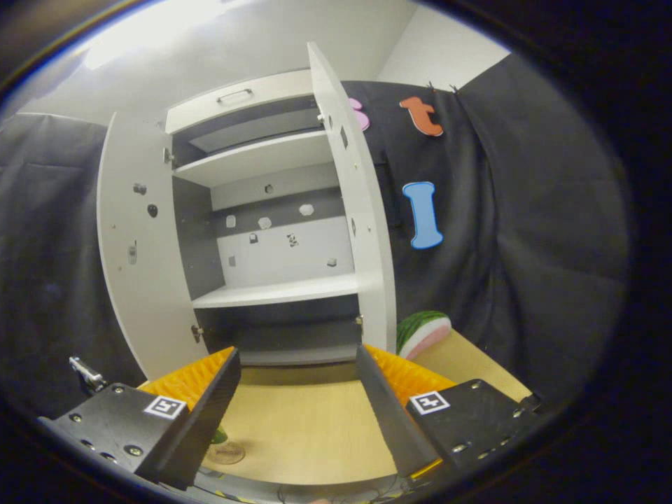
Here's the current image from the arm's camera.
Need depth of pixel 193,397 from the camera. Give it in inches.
2.7 in
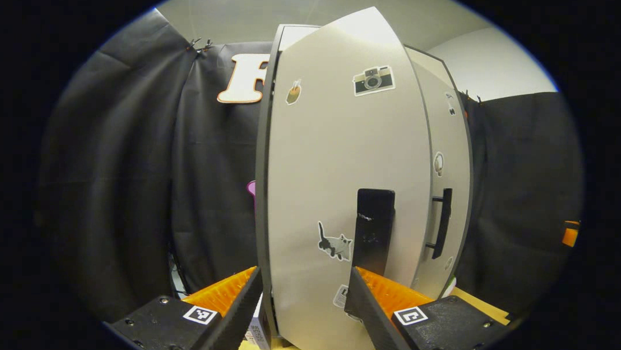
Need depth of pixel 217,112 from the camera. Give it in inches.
24.7 in
